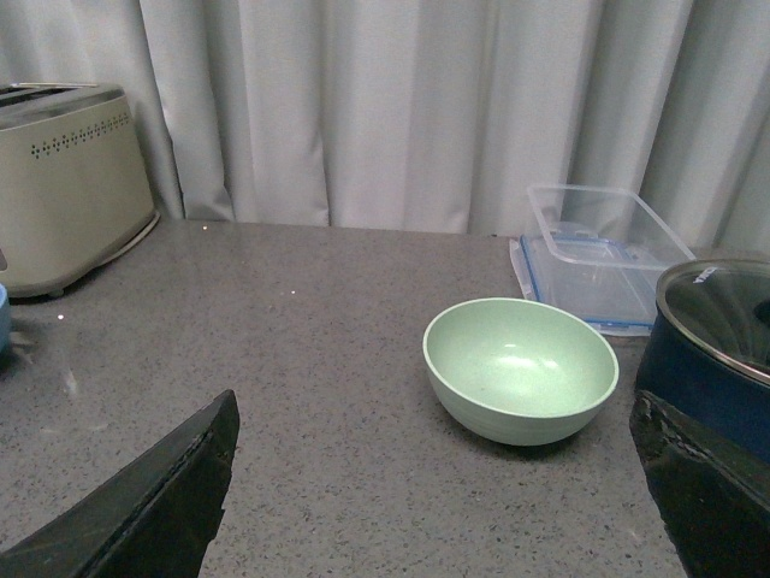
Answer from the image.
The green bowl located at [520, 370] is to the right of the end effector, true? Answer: yep
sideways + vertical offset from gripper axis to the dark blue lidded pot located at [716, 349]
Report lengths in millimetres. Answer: right: 193, down: 104
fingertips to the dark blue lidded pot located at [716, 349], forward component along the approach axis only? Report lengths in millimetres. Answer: 159
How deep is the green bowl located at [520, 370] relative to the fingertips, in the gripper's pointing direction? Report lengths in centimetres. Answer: 23.7
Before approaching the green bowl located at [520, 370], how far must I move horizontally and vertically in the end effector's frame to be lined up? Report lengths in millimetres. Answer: right: 103, down: 183
